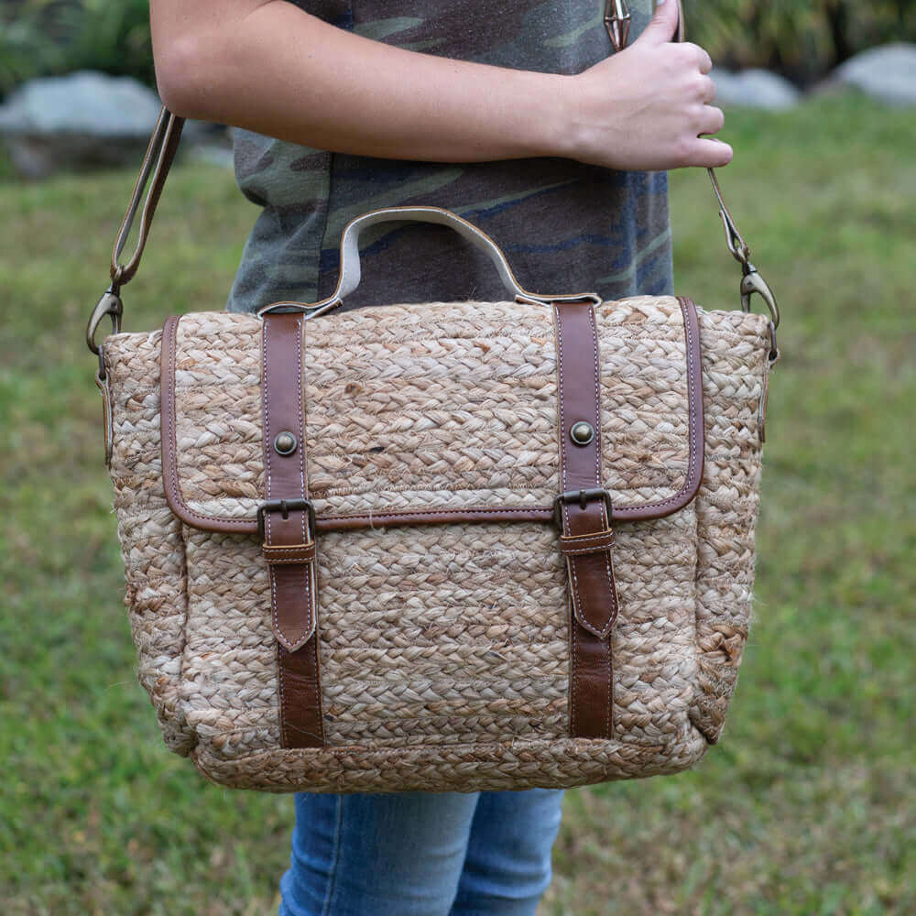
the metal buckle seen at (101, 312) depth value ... 106 cm.
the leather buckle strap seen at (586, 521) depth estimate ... 100 cm.
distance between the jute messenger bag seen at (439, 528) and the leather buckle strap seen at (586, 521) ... 9 cm.
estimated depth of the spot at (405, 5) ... 100 cm.
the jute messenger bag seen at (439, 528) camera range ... 100 cm.
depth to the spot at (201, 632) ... 101 cm.
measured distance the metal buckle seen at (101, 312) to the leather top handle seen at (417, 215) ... 21 cm.
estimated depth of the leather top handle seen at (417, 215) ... 101 cm.
